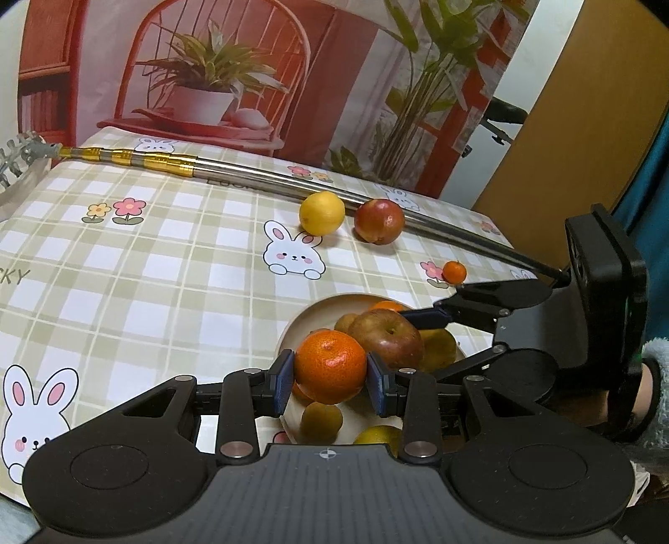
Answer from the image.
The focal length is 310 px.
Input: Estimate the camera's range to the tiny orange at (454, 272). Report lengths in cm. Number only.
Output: 41.5
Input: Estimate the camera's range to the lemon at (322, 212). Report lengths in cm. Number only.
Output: 36.2
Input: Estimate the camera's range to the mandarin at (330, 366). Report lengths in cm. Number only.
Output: 13.5
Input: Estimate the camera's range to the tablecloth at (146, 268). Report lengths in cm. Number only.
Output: 26.3
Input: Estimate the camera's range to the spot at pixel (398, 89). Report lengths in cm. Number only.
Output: 64.9
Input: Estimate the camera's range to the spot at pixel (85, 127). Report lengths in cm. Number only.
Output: 50.0
